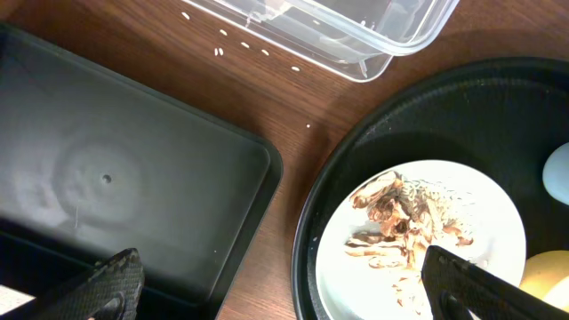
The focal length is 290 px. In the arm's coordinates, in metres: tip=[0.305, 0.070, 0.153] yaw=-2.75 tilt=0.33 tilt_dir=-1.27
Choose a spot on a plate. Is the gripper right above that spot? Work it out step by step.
Plate: at (498, 221)
Going straight down, the gripper lands at: (279, 177)
Offset right in the picture ~ 0.198 m
Offset up in the picture ~ -0.040 m
Picture right, in the arm's axes = (cos(yaw), sin(yaw)) = (cos(-2.75), sin(-2.75)) = (-0.924, -0.382)
Picture up, in the arm's axes = (-sin(yaw), cos(yaw)) = (0.382, -0.924)
Move = offset right * picture right + offset up * picture up = 0.198 * (-0.924, -0.382) + (-0.040) * (0.382, -0.924) = (-0.198, -0.039) m
Target = tip + move = (0.305, 0.070) + (-0.198, -0.039) = (0.107, 0.031) m
Distance to move = sqrt((-0.198)**2 + (-0.039)**2) = 0.202 m
Lined up (within 0.02 m)? 0.202 >= 0.02, so no
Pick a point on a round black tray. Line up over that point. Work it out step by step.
Round black tray: at (356, 141)
Going straight down, the gripper lands at: (279, 177)
Offset right in the picture ~ 0.066 m
Offset up in the picture ~ 0.031 m
Picture right, in the arm's axes = (cos(yaw), sin(yaw)) = (cos(-2.75), sin(-2.75)) = (-0.924, -0.382)
Picture up, in the arm's axes = (-sin(yaw), cos(yaw)) = (0.382, -0.924)
Move = offset right * picture right + offset up * picture up = 0.066 * (-0.924, -0.382) + 0.031 * (0.382, -0.924) = (-0.049, -0.054) m
Target = tip + move = (0.305, 0.070) + (-0.049, -0.054) = (0.256, 0.016) m
Distance to move = sqrt((-0.049)**2 + (-0.054)**2) = 0.073 m
Lined up before the move (within 0.02 m)? 0.073 >= 0.02, so no
